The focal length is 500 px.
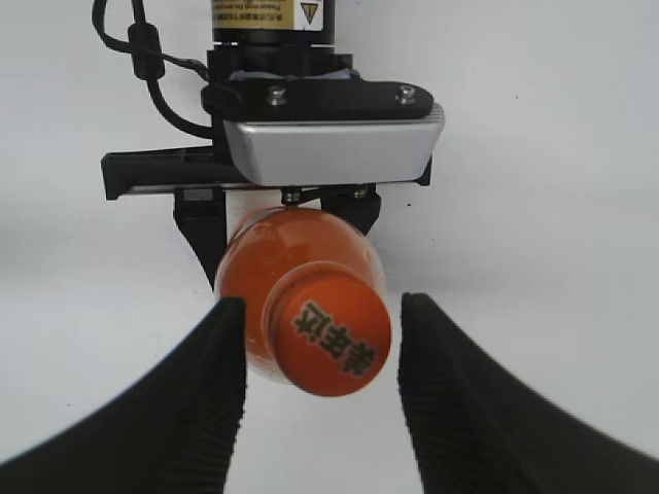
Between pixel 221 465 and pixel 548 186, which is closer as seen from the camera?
pixel 221 465

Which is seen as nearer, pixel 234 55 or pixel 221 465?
pixel 221 465

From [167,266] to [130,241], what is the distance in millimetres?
28

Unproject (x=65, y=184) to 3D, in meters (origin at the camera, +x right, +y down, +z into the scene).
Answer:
(-0.170, -0.028, 0.324)

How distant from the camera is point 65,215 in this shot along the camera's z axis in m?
0.325

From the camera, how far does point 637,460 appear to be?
0.200 ft

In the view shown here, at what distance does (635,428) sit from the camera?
0.403 m

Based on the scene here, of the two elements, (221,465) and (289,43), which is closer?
(221,465)

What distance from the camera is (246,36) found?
211 mm

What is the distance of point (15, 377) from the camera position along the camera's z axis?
323 millimetres

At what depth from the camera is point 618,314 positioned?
1.307 ft

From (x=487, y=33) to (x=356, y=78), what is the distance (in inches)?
9.22

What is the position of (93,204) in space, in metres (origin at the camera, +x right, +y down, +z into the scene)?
(-0.154, -0.016, 0.328)

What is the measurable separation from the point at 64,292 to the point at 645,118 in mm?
440

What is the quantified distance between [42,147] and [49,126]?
0.047ft

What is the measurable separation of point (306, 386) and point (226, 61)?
0.465 feet

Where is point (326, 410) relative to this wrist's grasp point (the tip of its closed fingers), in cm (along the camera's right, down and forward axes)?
(-0.2, 10.3, 23.8)

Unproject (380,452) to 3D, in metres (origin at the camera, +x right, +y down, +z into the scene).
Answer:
(0.035, 0.161, 0.366)

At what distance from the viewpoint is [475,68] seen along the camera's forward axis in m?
0.376

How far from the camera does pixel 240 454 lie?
34.9 cm

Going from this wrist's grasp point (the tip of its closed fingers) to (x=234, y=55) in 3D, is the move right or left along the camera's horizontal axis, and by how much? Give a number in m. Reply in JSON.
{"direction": "left", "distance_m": 0.038}

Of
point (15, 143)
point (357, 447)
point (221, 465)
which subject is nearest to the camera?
point (221, 465)

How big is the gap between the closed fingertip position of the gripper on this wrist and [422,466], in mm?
35

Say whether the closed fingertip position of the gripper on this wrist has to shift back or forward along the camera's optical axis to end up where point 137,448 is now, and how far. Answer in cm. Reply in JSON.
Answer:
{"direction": "back", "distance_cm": 5.7}

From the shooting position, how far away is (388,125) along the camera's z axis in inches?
6.57

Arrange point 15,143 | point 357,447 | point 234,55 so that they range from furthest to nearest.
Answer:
point 357,447 > point 15,143 > point 234,55
